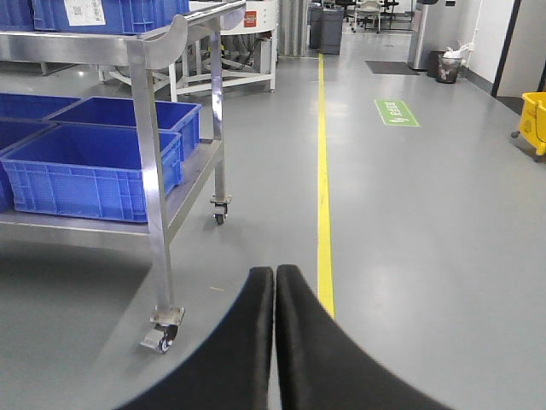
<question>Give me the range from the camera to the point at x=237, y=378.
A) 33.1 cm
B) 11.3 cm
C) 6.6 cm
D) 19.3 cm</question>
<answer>C</answer>
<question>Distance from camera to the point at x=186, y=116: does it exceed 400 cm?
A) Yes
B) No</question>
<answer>B</answer>
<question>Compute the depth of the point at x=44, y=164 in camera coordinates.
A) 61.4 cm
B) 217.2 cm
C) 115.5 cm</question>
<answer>C</answer>
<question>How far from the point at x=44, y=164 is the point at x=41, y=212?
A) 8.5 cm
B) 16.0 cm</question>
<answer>B</answer>
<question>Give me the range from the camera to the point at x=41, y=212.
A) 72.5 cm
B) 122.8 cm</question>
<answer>B</answer>
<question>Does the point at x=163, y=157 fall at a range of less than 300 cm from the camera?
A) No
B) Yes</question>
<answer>B</answer>
